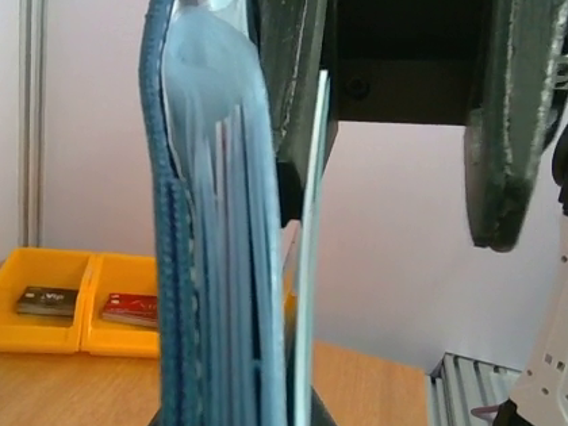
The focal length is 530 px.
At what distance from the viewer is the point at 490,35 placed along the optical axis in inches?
3.44

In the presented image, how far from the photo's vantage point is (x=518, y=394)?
0.481m

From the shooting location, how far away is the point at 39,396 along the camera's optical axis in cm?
57.7

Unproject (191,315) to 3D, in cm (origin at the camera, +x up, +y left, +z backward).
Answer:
(-1.0, 0.9, -5.2)

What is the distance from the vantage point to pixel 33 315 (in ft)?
2.331

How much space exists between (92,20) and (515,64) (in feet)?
2.712

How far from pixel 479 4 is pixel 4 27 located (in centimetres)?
80.7

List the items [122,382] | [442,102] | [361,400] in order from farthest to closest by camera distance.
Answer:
[361,400] > [122,382] > [442,102]

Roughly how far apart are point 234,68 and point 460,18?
0.098 metres

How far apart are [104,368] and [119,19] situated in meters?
0.508

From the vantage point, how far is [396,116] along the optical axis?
16.0 cm

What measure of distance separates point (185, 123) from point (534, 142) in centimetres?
4.8

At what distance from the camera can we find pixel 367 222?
31.48 inches

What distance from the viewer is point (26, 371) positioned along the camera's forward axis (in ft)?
2.007

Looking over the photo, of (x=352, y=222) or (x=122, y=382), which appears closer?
(x=122, y=382)

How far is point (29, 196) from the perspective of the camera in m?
0.875

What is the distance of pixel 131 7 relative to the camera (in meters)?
0.777

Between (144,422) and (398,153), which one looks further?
(398,153)

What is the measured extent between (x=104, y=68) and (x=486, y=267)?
0.647m

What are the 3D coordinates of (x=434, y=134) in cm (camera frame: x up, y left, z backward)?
(10.8, -20.6, -75.0)

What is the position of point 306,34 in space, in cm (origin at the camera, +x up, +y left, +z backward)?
(3.0, -0.4, -9.0)

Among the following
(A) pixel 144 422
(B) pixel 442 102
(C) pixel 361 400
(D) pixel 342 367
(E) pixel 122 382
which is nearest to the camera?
(B) pixel 442 102
